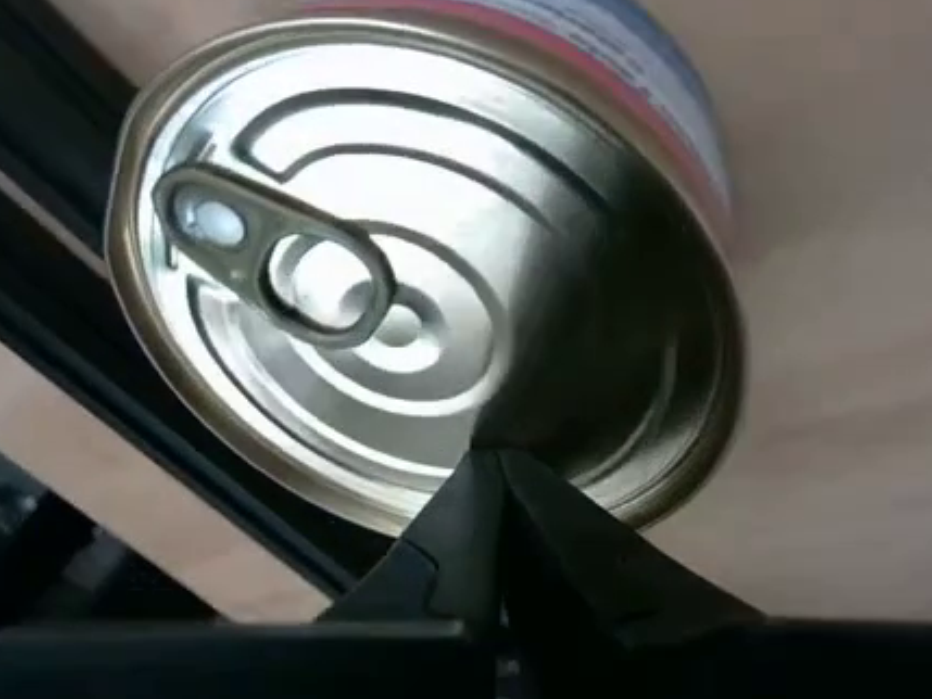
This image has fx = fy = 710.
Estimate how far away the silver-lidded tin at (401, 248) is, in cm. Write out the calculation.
Real size ≈ 8.8 cm
Endpoints: (109, 259), (722, 238)
Size in the image = √((722 − 109)² + (259 − 238)²) = 613 px
Distance = focal length × real size ÷ size in the image = 710 × 8.8 ÷ 613 = 10.2 cm
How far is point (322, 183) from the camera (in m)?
0.093
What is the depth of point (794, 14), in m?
0.082
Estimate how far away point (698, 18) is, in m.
0.085
